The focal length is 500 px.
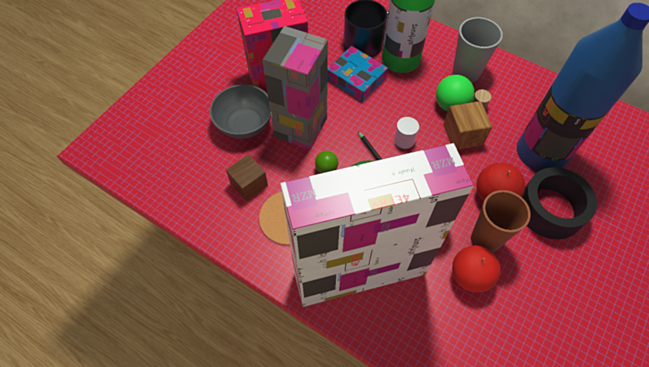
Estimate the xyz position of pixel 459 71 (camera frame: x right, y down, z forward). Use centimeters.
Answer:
(25.2, -20.9, 92.7)

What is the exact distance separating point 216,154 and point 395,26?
38.4cm

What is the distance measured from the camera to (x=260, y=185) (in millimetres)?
816

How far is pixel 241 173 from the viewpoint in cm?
79.6

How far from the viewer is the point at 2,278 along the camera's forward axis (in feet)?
4.81

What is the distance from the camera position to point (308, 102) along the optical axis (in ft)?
2.48

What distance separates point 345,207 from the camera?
0.50 metres

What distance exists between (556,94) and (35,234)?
4.923 feet

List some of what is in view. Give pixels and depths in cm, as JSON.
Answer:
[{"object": "box", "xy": [357, 73], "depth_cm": 91.8}, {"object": "bottle", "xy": [585, 90], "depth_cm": 67.5}]

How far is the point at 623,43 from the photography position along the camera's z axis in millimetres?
620

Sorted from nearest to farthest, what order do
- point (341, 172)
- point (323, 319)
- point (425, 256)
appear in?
point (341, 172) < point (425, 256) < point (323, 319)

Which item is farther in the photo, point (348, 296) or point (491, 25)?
point (491, 25)

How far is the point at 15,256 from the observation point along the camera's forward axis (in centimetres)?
150.1

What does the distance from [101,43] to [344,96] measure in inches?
55.02

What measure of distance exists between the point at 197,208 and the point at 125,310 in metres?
0.77

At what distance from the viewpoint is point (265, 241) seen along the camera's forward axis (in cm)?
78.7

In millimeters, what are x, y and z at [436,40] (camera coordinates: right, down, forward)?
(225, -287, 1000)

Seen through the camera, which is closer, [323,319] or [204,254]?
[323,319]
